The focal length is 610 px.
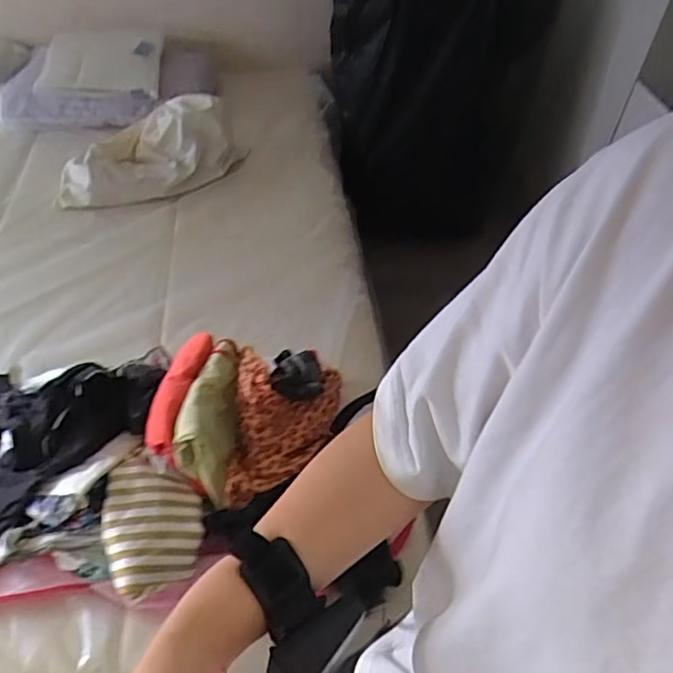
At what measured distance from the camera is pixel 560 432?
0.857 feet

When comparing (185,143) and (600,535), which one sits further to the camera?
(185,143)

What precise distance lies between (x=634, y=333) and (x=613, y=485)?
0.201ft

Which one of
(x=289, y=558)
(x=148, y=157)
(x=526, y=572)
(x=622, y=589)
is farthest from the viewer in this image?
(x=148, y=157)

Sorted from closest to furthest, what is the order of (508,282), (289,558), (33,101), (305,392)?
1. (508,282)
2. (289,558)
3. (305,392)
4. (33,101)

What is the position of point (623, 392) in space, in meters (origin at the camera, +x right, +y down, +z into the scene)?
(0.115, 0.023, 0.243)

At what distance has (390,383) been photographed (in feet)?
1.46

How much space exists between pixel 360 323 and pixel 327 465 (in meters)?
1.03

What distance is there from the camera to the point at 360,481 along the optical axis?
42.7cm

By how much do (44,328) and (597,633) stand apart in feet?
4.54

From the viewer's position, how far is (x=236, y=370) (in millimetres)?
1033

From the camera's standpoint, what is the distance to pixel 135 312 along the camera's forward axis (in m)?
1.42

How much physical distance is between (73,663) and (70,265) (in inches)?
35.78

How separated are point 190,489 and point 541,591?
2.369ft

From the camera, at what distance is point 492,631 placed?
301 mm

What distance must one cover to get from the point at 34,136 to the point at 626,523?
2.10 meters

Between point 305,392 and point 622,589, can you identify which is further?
point 305,392

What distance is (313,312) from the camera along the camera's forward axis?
1.44m

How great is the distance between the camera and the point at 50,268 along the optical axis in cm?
142.7

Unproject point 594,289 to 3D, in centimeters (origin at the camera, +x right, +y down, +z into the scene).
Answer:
(11.1, -2.0, 26.0)

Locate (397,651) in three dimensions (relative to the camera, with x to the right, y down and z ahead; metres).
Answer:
(0.050, 0.257, 0.496)

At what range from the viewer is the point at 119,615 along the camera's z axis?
892 mm

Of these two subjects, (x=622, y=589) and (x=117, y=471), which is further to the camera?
(x=117, y=471)
